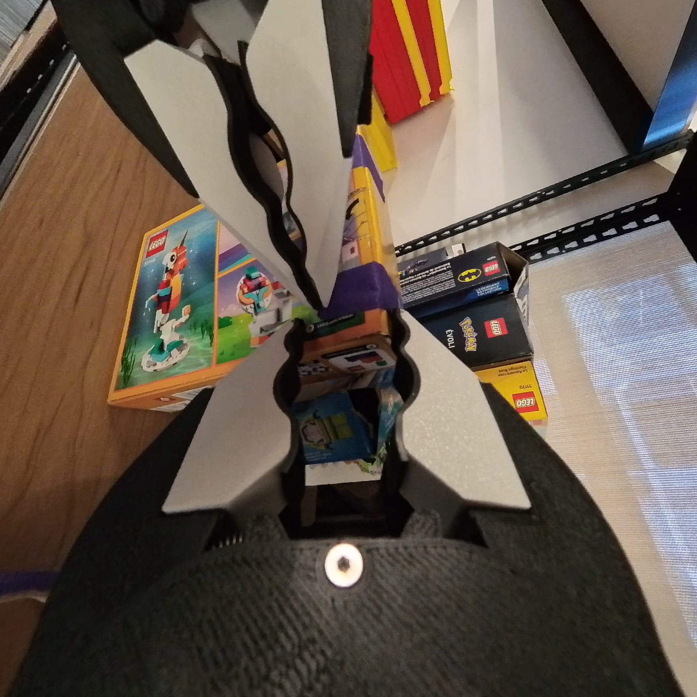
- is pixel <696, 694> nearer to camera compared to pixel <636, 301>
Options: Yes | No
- Yes
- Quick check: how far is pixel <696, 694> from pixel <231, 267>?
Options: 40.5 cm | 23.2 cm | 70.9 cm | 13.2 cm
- 70.9 cm
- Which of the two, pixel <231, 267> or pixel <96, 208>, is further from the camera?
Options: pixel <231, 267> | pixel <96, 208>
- pixel <96, 208>
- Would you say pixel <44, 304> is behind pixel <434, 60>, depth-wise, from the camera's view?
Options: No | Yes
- No
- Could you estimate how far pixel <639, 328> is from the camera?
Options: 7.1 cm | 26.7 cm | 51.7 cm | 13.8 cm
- 51.7 cm
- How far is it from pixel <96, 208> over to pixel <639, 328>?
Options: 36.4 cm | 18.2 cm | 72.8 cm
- 72.8 cm
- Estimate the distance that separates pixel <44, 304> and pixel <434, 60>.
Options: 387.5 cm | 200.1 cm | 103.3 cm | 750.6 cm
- 103.3 cm
